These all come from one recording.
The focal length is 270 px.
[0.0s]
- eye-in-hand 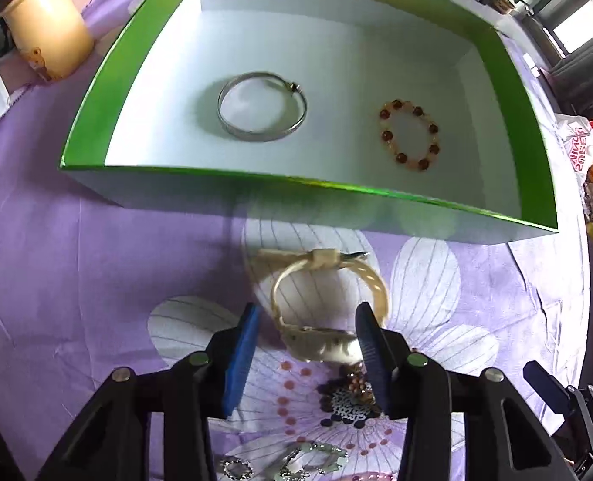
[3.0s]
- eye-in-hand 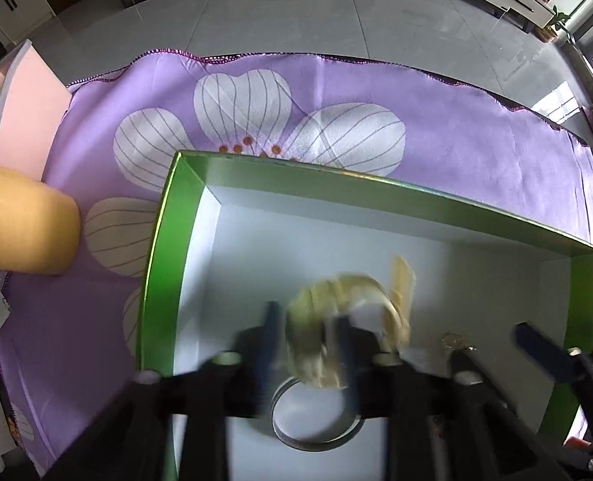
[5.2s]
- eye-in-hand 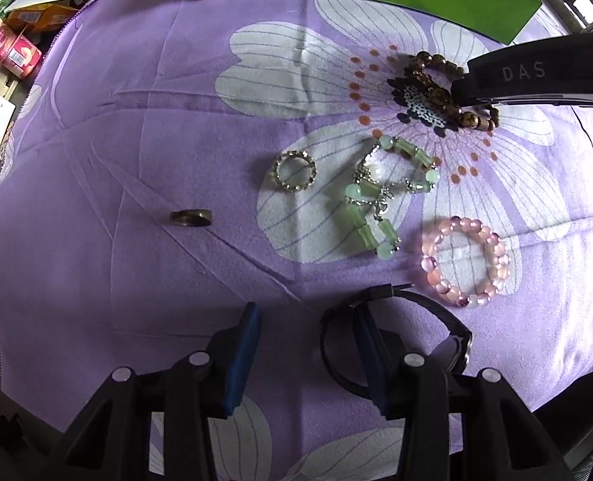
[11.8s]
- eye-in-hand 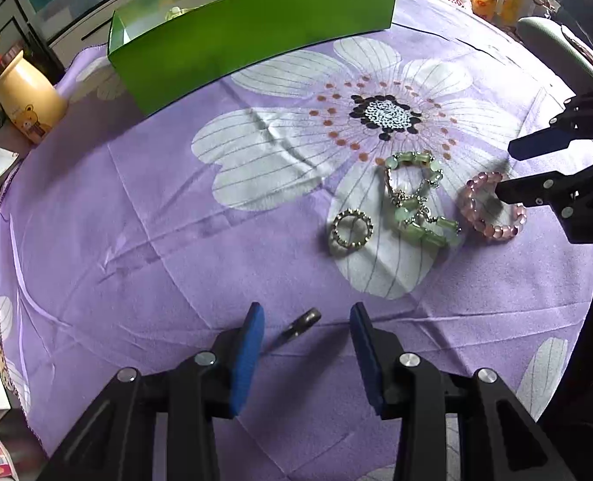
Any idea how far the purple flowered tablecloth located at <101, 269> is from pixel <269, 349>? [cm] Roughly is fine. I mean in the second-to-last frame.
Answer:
11
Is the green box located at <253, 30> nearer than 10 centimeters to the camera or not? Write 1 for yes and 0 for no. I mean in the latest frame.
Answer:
0
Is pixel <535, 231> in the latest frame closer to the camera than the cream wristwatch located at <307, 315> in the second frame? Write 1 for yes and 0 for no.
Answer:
0
